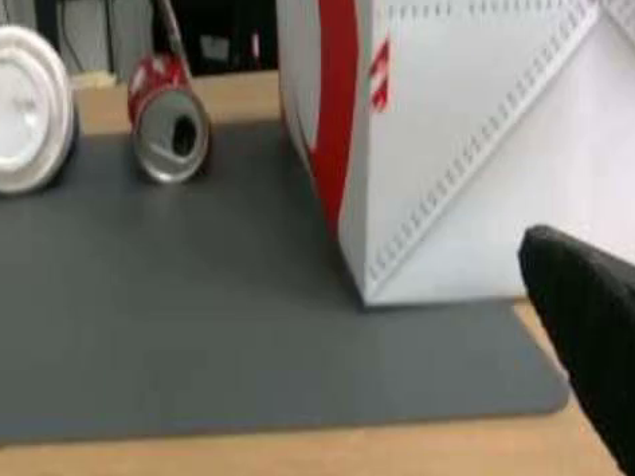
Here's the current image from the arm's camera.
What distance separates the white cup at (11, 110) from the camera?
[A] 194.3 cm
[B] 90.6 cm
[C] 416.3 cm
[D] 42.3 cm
[D] 42.3 cm
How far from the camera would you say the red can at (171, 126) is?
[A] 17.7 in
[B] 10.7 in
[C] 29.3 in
[A] 17.7 in
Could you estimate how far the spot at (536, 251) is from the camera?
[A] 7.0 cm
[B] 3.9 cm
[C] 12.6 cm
[C] 12.6 cm
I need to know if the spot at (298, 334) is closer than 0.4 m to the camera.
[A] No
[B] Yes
[B] Yes
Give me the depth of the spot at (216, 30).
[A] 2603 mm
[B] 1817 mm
[A] 2603 mm
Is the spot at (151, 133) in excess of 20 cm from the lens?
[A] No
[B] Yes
[B] Yes
